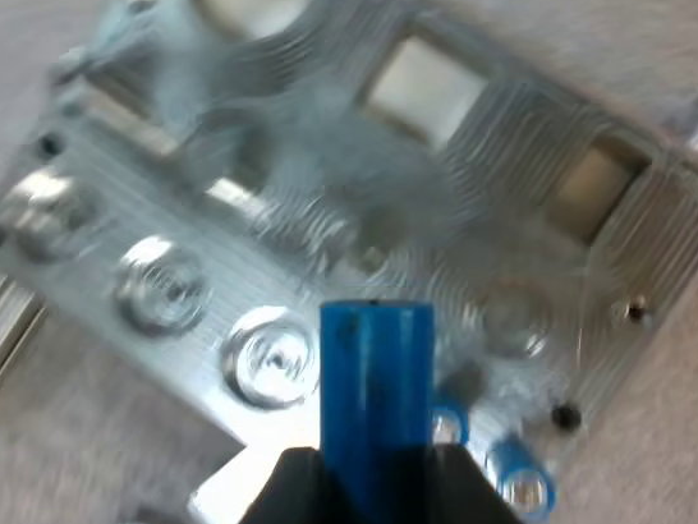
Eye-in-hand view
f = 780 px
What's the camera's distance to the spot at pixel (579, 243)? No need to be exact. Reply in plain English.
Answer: Approximately 29 centimetres.
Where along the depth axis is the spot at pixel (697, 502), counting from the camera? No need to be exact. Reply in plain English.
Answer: Its depth is about 33 centimetres.
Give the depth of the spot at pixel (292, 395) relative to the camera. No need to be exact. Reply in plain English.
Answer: Estimated at 30 centimetres.
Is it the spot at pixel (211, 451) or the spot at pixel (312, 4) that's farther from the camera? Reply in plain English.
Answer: The farther one is the spot at pixel (211, 451).
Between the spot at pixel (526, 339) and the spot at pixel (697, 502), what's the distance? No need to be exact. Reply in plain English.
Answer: Around 12 centimetres.
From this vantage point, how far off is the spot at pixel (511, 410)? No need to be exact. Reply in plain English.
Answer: It's roughly 29 centimetres from the lens.
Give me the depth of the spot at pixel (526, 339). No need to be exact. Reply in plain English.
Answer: Somewhere near 29 centimetres.
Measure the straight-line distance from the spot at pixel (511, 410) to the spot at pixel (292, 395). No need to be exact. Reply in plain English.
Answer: My estimate is 8 centimetres.
